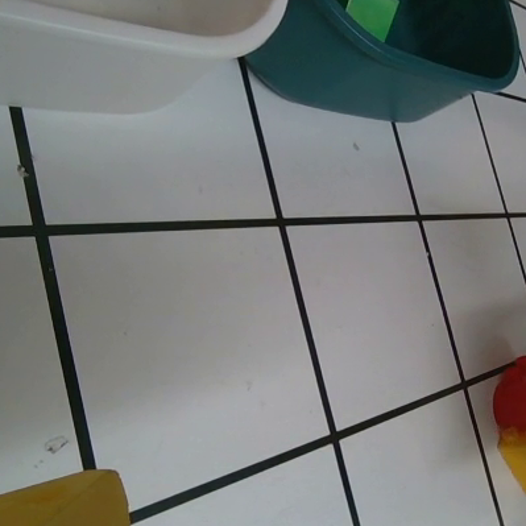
hey, quick one: which side does the white tray at [92, 41] need to scoot toward to be centred horizontally in the picture?
right
If the gripper moves 5 inches forward, will its fingertips undershoot the white tray at [92, 41]?
no
